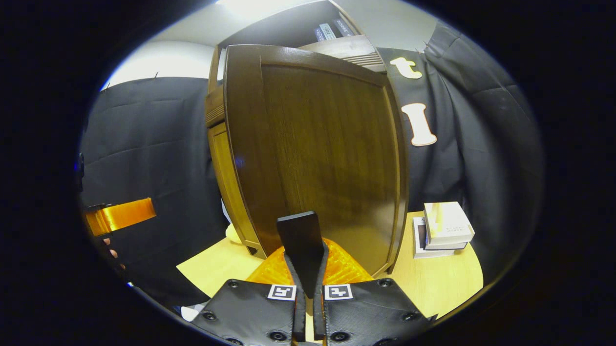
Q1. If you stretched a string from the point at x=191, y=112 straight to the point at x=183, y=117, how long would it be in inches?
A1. Around 4 inches

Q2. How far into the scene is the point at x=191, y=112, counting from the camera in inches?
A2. Around 41 inches

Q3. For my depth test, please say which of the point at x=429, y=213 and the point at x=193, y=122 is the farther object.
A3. The point at x=193, y=122

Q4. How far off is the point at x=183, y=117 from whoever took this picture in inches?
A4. Around 41 inches

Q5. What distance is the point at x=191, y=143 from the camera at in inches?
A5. Around 43 inches

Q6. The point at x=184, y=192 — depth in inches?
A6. Around 43 inches

